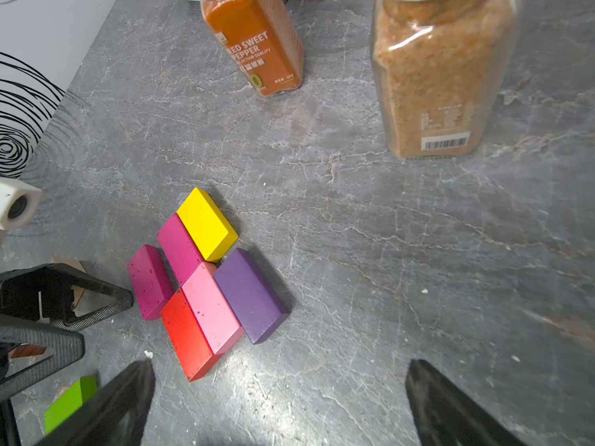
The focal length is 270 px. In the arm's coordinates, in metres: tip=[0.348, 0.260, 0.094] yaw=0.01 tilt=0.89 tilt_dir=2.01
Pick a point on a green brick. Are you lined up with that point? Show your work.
Green brick: at (83, 388)
Where the gripper would land if lowered straight down: (342, 349)
Gap right in the picture ≈ -0.244 m
Gap up in the picture ≈ -0.043 m
Picture right, in the arm's axes = (cos(yaw), sin(yaw)) = (cos(0.01), sin(0.01)) = (1.000, 0.010)
Picture up, in the arm's axes = (-sin(yaw), cos(yaw)) = (-0.010, 1.000)
Move = gap right × picture right + gap up × picture up = -0.244 × (1.000, 0.010) + (-0.043) × (-0.010, 1.000) = (-0.244, -0.045) m
Goal = tip + move = (0.348, 0.260) + (-0.244, -0.045) = (0.104, 0.215) m
Length of the move = √((-0.244)² + (-0.045)²) = 0.248 m
Lined up (within 0.02 m)? 0.248 ≥ 0.02, so no
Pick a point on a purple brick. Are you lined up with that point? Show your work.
Purple brick: at (260, 311)
Where the gripper would land if lowered straight down: (342, 349)
Gap right in the picture ≈ -0.051 m
Gap up in the picture ≈ 0.022 m
Picture right, in the arm's axes = (cos(yaw), sin(yaw)) = (cos(0.01), sin(0.01)) = (1.000, 0.010)
Picture up, in the arm's axes = (-sin(yaw), cos(yaw)) = (-0.010, 1.000)
Move = gap right × picture right + gap up × picture up = -0.051 × (1.000, 0.010) + 0.022 × (-0.010, 1.000) = (-0.051, 0.021) m
Goal = tip + move = (0.348, 0.260) + (-0.051, 0.021) = (0.297, 0.281) m
Length of the move = √((-0.051)² + 0.021²) = 0.055 m
Lined up (within 0.02 m)? 0.055 ≥ 0.02, so no
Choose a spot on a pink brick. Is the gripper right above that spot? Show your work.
Pink brick: at (152, 286)
Where the gripper would land if lowered straight down: (342, 349)
Gap right in the picture ≈ -0.162 m
Gap up in the picture ≈ 0.041 m
Picture right, in the arm's axes = (cos(yaw), sin(yaw)) = (cos(0.01), sin(0.01)) = (1.000, 0.010)
Picture up, in the arm's axes = (-sin(yaw), cos(yaw)) = (-0.010, 1.000)
Move = gap right × picture right + gap up × picture up = -0.162 × (1.000, 0.010) + 0.041 × (-0.010, 1.000) = (-0.162, 0.039) m
Goal = tip + move = (0.348, 0.260) + (-0.162, 0.039) = (0.186, 0.299) m
Length of the move = √((-0.162)² + 0.039²) = 0.167 m
Lined up (within 0.02 m)? 0.167 ≥ 0.02, so no
